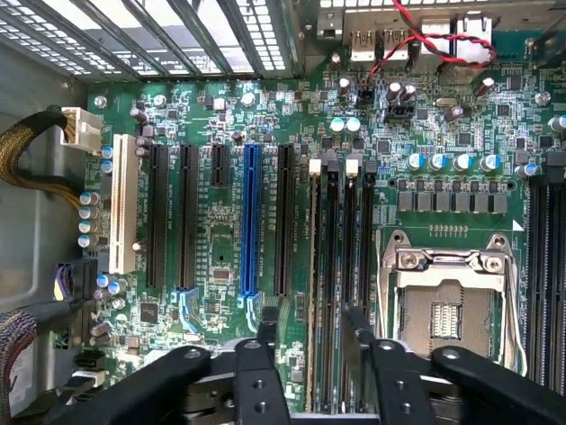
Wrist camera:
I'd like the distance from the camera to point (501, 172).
201 millimetres
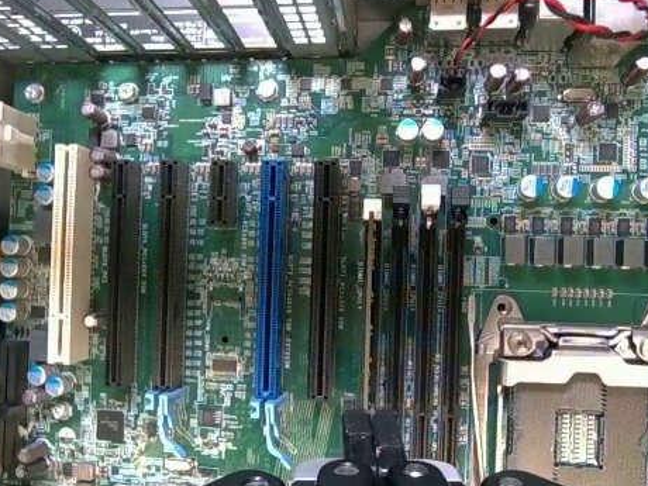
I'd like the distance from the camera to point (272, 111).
222 millimetres
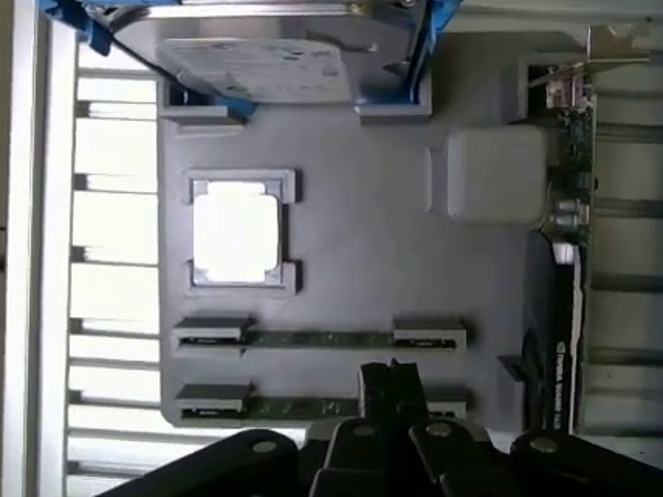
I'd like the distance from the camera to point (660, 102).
308 millimetres
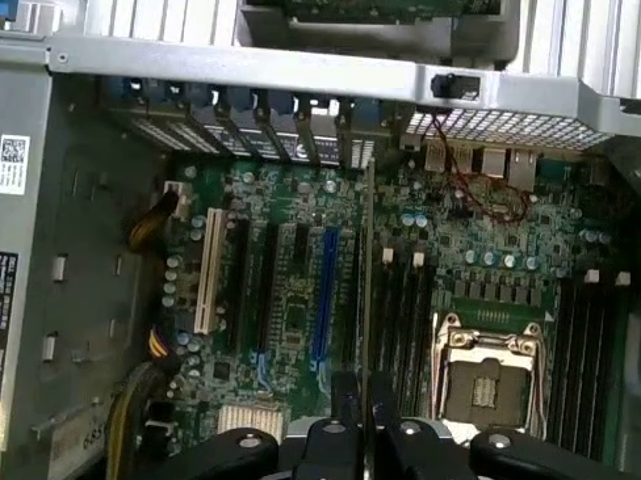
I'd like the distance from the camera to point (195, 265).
364 millimetres
